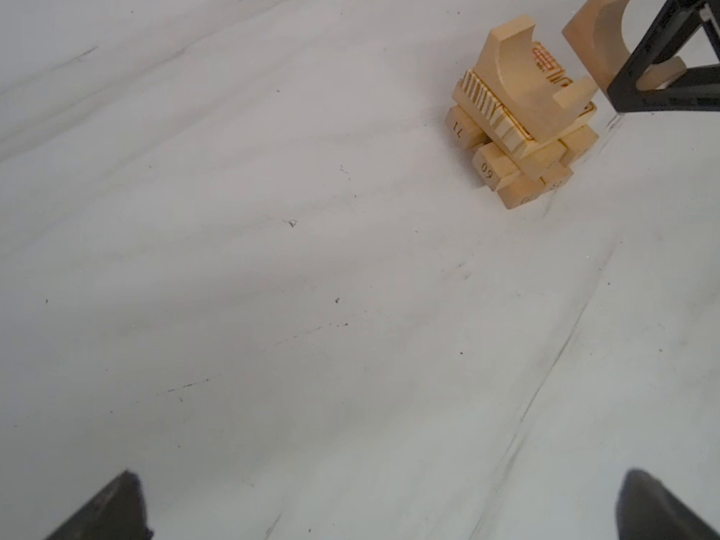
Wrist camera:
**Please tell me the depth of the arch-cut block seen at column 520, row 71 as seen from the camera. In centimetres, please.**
26.6 centimetres.

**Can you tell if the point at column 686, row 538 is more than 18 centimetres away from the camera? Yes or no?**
No.

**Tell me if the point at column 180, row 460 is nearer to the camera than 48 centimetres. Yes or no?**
Yes.

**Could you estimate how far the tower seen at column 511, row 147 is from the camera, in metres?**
0.276 metres.

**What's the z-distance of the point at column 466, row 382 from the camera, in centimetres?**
26.8 centimetres.

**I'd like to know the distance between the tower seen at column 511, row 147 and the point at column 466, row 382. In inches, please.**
5.1 inches.

